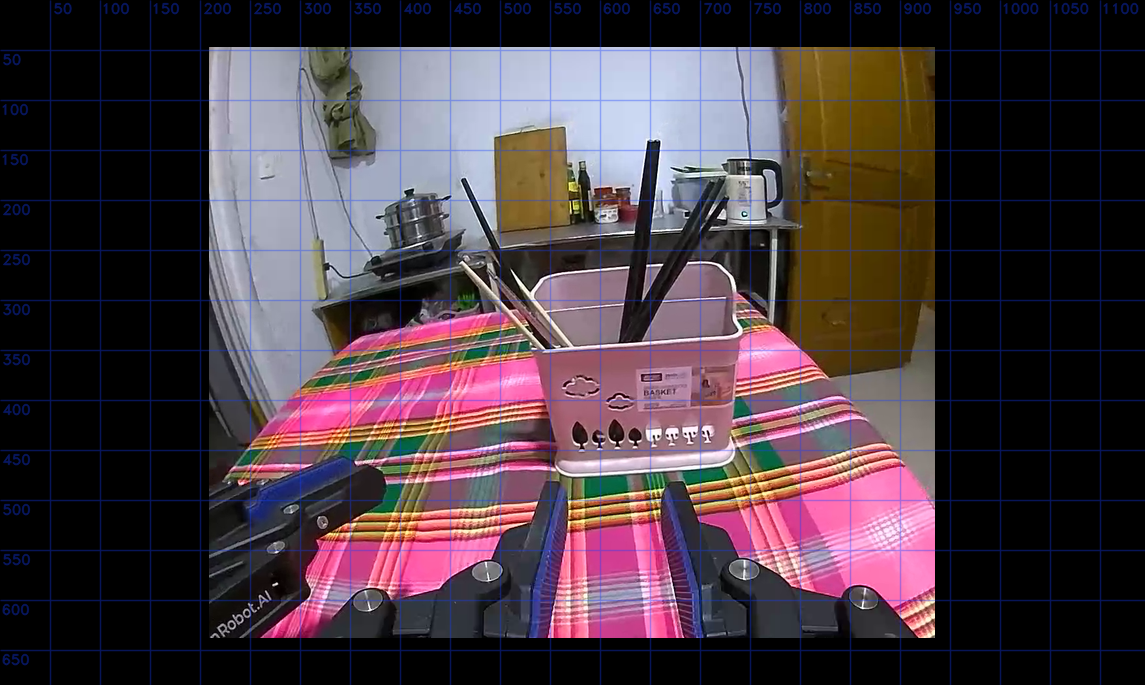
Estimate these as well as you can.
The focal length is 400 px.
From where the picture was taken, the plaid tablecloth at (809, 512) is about 22.8 cm away.
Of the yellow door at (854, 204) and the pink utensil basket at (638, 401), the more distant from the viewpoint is the yellow door.
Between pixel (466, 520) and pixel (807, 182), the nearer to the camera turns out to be pixel (466, 520).
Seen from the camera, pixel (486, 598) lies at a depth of 6.8 cm.
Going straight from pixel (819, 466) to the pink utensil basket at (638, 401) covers 15.9 cm.
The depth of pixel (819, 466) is 26.4 cm.
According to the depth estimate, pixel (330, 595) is 21.7 cm from the camera.
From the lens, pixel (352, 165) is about 161.9 cm away.
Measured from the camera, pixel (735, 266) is 166.8 cm away.
